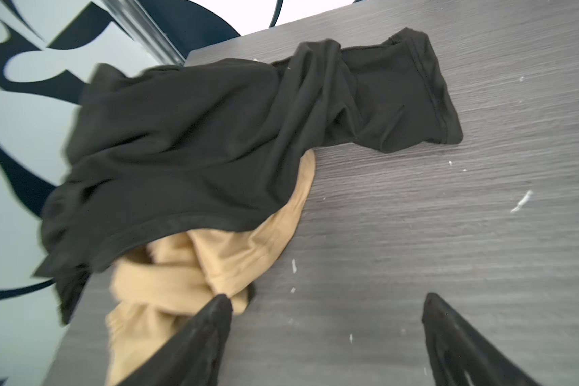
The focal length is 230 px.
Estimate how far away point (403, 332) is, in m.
0.156
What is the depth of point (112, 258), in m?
0.160
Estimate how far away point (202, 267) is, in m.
0.176
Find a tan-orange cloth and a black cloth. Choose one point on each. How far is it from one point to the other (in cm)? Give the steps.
Tan-orange cloth: at (168, 277), depth ≈ 16.4 cm
Black cloth: at (188, 145), depth ≈ 17.7 cm
Offset in the image plane ≈ 9.2 cm
Depth offset = 17.7 − 16.4 = 1.3 cm
Distance = √(offset in the image plane² + depth offset²) = √(9.2² + 1.3²) = 9.3 cm
